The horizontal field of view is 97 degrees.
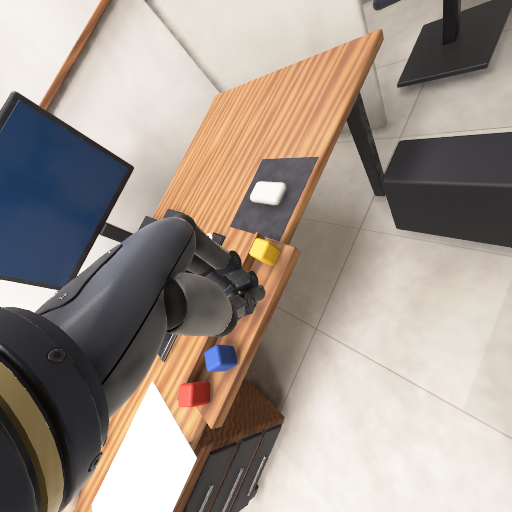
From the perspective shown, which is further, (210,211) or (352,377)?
(352,377)

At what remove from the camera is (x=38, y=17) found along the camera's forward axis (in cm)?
174.1

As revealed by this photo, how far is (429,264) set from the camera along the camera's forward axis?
3.278ft

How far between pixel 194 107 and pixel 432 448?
2191mm

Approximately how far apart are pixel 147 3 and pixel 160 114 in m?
0.564

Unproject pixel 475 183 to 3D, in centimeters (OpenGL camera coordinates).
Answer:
(62.4, 20.6, -63.5)

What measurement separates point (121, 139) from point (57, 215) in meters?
0.727

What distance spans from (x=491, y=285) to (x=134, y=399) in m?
1.359

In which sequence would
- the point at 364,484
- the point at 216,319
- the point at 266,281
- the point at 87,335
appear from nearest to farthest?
1. the point at 87,335
2. the point at 216,319
3. the point at 266,281
4. the point at 364,484

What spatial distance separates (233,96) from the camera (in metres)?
1.086

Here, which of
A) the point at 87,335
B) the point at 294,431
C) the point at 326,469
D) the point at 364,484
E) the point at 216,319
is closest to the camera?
the point at 87,335

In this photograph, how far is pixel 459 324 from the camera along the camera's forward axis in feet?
2.869

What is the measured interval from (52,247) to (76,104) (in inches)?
32.65

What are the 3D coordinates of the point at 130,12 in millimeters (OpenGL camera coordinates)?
(-687, 1332, -1223)

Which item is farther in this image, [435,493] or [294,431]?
[294,431]

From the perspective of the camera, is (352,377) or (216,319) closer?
(216,319)

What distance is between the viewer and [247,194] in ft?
2.450

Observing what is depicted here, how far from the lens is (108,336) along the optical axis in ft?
0.218

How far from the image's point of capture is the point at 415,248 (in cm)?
105.3

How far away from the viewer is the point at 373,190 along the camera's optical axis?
3.982 feet

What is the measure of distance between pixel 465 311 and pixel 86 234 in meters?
1.569

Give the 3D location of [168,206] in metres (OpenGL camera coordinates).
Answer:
(-0.429, 0.243, -1.096)

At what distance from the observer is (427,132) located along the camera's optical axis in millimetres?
1208
